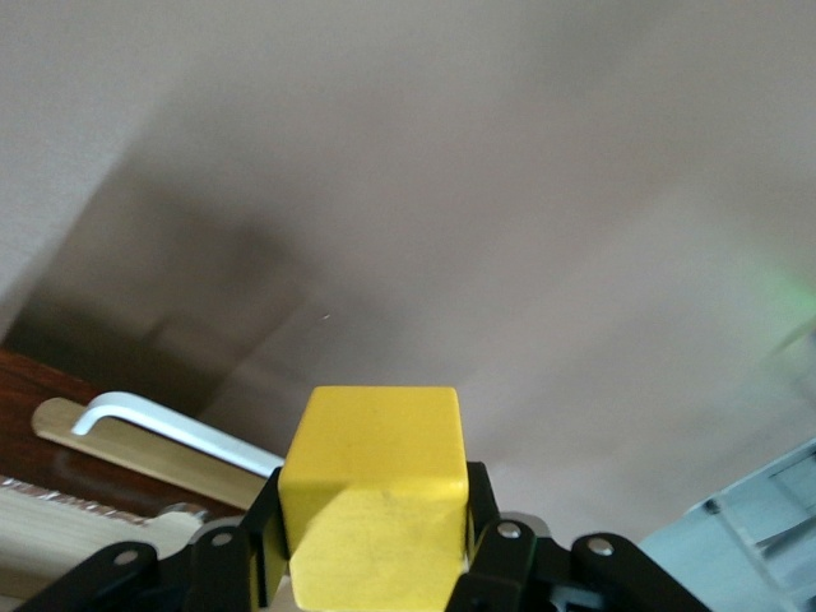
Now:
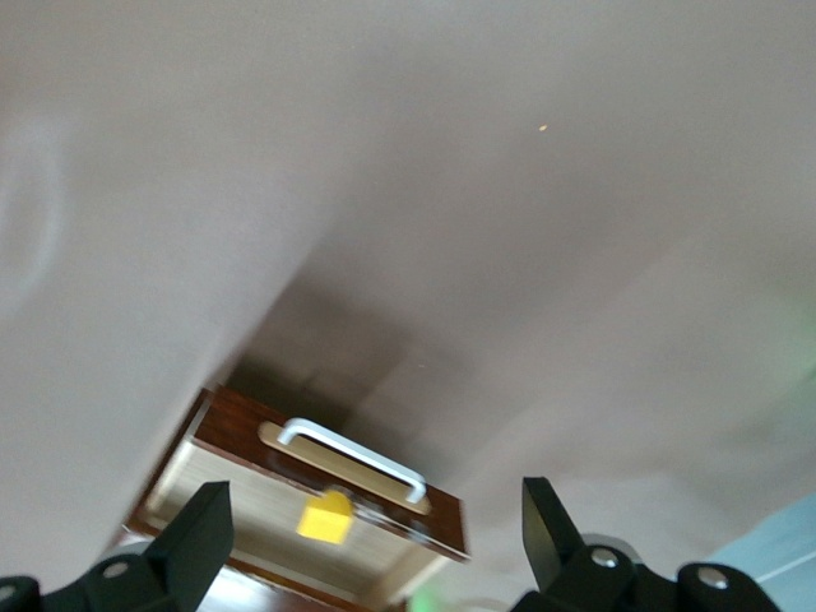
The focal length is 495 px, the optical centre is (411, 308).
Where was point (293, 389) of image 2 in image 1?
[129, 346]
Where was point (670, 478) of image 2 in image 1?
[616, 462]
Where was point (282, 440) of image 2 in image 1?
[80, 430]
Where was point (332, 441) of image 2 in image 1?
[170, 428]
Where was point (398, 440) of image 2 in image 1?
[289, 420]
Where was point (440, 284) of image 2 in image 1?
[364, 192]
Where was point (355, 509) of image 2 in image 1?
hidden
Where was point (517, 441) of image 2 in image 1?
hidden
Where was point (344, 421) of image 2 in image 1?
[213, 391]
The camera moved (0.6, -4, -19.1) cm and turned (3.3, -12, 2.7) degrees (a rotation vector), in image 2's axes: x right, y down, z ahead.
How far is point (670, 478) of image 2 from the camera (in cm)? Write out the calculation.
Match in image 1: (616, 462)
Lens distortion: small
Without the rotation = (616, 462) rotated by (-3.3, 12, -2.7) degrees = (767, 501)
Parallax in x = 767 - 670 = 97 px
Pixels from centre = 767 - 411 = 356 px
Depth = (focal length · move right - pixels from centre · move ahead) / parallax = (495 · 0.6 - 356 · (-19.1)) / 97 = (297 - (-6799.6)) / 97 = 7096.6 / 97 = 73.2 cm
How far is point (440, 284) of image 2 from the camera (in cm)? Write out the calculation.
Match in image 1: (364, 192)
Lens distortion: small
Without the rotation = (364, 192) rotated by (-3.3, 12, -2.7) degrees = (463, 222)
Parallax in y = 222 - 284 = -62 px
Pixels from centre = 222 - 308 = -86 px
Depth = (focal length · move down - pixels from centre · move ahead) / parallax = (495 · (-4) - (-86) · (-19.1)) / (-62) = (-1980 - 1642.6) / (-62) = -3622.6 / (-62) = 58.4 cm
